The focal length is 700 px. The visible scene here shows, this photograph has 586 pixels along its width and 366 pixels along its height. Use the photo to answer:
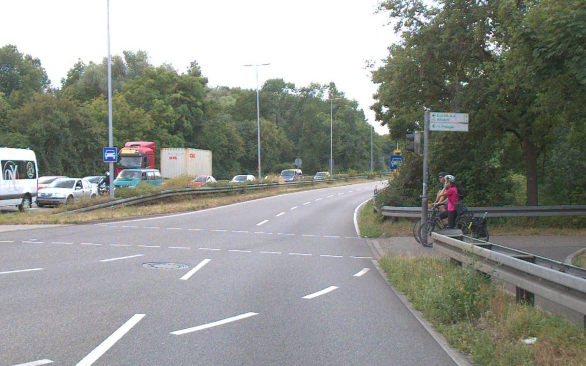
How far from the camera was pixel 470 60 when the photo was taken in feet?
72.0

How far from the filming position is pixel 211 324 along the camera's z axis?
25.1 ft

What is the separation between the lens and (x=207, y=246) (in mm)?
16460

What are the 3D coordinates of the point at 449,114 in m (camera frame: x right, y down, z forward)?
(4.97, -2.09, 22.59)

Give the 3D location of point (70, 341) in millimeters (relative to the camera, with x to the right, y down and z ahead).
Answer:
(-2113, 1432, 6548)

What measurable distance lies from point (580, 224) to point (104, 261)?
57.6 feet

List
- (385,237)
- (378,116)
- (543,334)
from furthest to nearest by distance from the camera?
(378,116) → (385,237) → (543,334)

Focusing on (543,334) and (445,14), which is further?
(445,14)

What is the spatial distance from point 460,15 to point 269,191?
32.7 m

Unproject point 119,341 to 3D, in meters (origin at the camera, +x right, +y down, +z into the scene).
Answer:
(-1.66, 1.44, 6.61)

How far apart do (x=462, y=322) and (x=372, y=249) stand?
409 inches

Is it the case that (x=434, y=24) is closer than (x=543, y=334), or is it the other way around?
(x=543, y=334)

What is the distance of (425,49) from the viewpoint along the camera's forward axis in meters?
22.1

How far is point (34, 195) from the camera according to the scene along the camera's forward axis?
30.5 metres

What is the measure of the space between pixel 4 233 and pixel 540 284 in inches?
604

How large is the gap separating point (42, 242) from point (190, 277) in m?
6.49

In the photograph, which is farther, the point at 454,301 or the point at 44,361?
the point at 454,301

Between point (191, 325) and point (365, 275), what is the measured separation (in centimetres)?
550

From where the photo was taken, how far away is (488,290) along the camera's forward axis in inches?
368

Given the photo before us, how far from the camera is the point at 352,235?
22.1 metres

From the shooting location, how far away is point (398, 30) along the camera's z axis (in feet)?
81.4

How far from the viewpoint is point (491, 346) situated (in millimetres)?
6299

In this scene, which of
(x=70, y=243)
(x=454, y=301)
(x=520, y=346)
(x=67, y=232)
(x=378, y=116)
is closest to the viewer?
(x=520, y=346)
